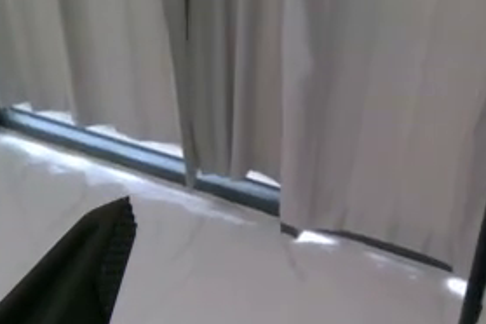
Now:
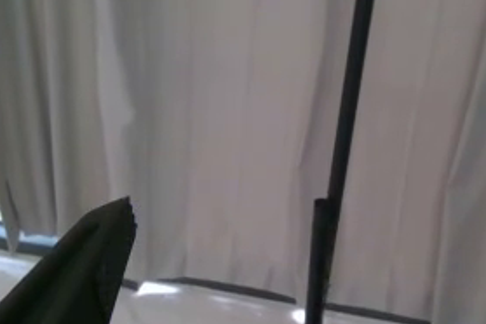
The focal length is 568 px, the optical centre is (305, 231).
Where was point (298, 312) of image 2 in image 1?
[455, 282]
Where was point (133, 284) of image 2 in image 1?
[293, 231]
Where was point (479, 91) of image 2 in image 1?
out of view
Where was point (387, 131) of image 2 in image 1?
out of view
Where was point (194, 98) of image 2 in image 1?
[373, 51]
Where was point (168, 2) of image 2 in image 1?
out of view
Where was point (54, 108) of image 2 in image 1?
[239, 56]
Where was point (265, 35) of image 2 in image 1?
out of view
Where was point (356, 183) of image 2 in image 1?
out of view
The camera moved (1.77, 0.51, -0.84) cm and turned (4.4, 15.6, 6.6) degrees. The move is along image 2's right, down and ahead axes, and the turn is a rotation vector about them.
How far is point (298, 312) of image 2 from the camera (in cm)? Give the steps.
In image 1: (455, 282)
Lens distortion: small
With the camera's turn undone = (455, 282) rotated by (-4.4, -15.6, -6.6) degrees = (305, 316)
Disparity in x = 305 - 298 = 7 px, too small to triangulate
Depth by eye ≈ 173.0 cm
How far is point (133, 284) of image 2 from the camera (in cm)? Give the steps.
In image 1: (293, 231)
Lens distortion: small
With the camera's turn undone = (293, 231) rotated by (-4.4, -15.6, -6.6) degrees = (136, 287)
Disparity in x = 136 - 133 = 3 px, too small to triangulate
Depth by eye ≈ 174.0 cm
